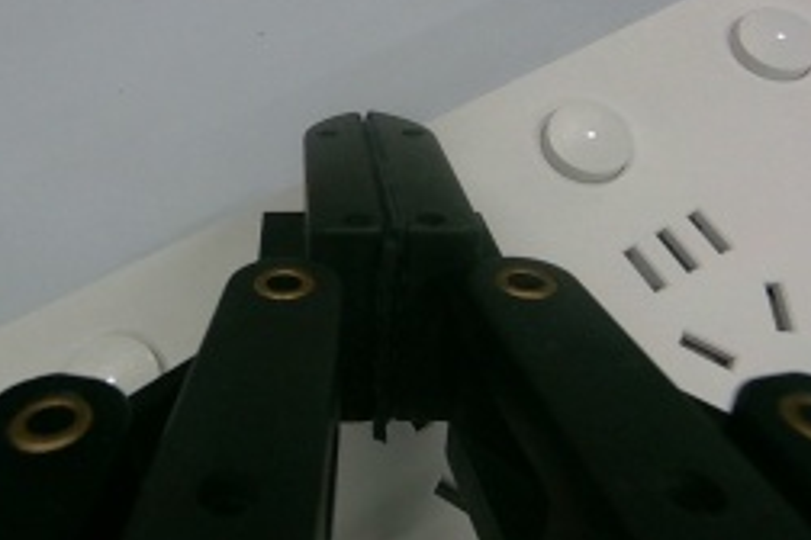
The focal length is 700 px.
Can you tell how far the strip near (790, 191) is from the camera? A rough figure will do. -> 0.11m
